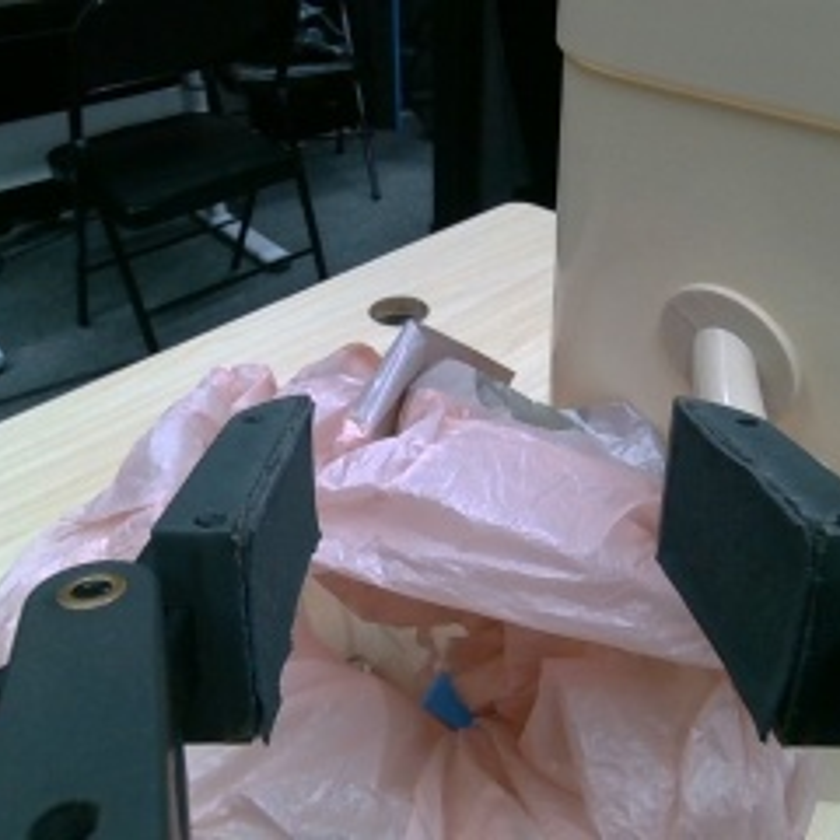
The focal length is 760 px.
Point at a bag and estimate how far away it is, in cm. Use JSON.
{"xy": [526, 474], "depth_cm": 16.5}
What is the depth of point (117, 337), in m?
1.782
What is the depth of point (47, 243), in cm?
217.2
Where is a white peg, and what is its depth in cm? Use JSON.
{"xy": [733, 362], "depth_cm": 16.9}
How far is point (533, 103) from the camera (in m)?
1.664
